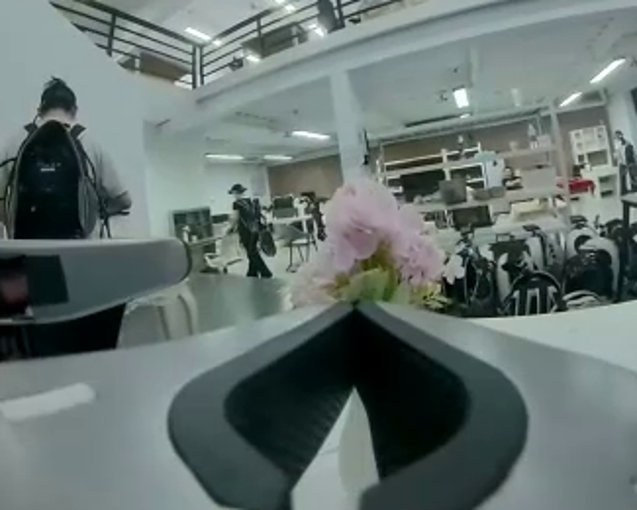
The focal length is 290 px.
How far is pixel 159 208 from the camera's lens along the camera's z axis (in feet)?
16.66

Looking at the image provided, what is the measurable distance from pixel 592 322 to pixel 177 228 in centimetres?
564.6

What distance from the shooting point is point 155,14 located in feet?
14.49

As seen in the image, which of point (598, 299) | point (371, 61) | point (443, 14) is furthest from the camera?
point (371, 61)

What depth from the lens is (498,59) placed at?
267.2 centimetres

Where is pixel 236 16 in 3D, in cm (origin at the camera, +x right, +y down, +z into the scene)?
(-220.4, -537.7, 546.5)

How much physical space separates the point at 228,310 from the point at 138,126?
1.97 metres

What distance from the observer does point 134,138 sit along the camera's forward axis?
1887 mm

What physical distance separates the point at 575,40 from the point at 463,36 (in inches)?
66.18

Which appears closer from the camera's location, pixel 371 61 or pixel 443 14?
pixel 443 14

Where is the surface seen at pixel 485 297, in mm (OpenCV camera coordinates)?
(1089, 336, 1863)

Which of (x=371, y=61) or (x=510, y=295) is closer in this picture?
(x=510, y=295)

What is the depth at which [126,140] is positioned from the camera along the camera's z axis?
1.82 m

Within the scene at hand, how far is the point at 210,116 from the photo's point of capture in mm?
3854

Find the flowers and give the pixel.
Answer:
[371, 240]

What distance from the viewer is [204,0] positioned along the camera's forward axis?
4.77 meters

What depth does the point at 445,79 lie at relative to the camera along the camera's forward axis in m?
3.41

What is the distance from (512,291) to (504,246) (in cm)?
58.0
